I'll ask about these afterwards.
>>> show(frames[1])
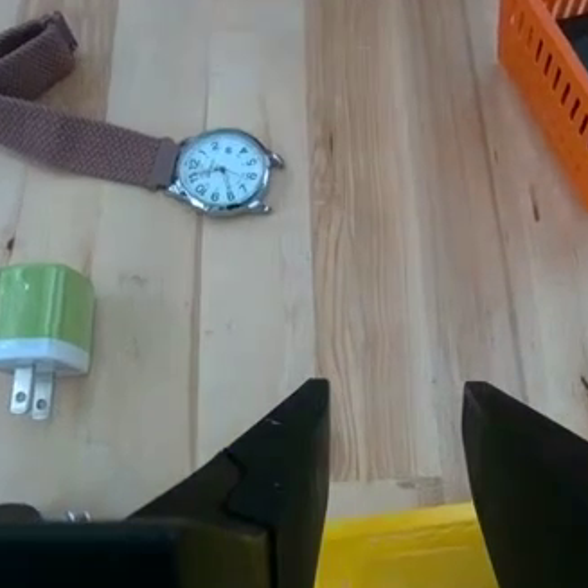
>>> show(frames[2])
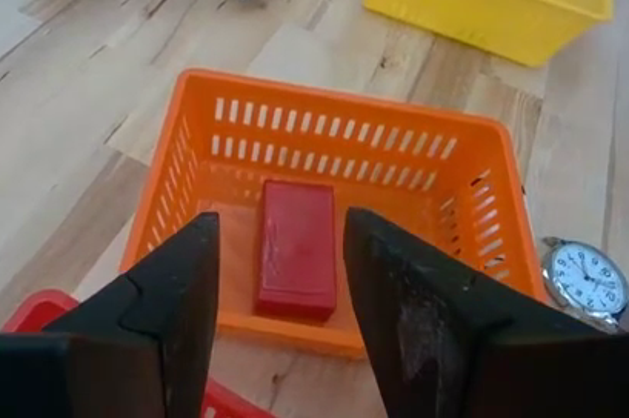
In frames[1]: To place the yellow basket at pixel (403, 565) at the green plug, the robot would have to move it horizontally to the left in the image.
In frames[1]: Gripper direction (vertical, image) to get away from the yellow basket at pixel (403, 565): up.
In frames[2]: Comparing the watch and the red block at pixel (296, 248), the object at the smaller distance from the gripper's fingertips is the red block.
